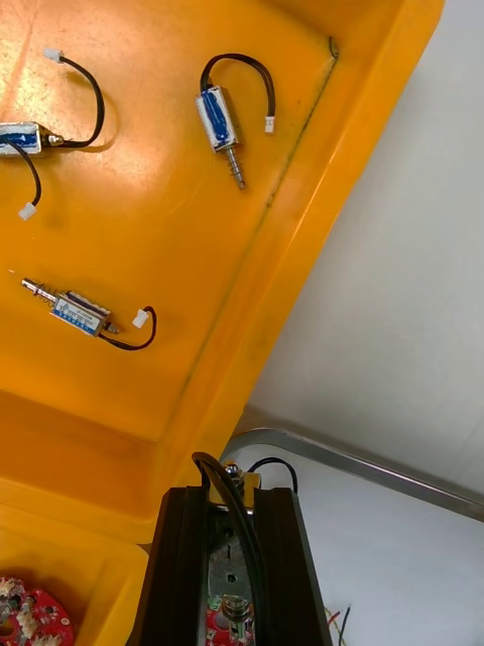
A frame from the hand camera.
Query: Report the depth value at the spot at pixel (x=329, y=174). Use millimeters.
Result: 171 millimeters
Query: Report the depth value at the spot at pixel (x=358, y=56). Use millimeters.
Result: 186 millimeters
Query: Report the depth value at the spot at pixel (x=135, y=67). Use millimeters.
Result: 214 millimeters
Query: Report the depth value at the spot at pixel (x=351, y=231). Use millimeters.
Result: 248 millimeters
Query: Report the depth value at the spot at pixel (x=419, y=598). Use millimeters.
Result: 324 millimeters
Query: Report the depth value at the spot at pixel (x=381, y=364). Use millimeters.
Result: 273 millimeters
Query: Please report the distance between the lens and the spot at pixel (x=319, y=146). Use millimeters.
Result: 190 millimeters
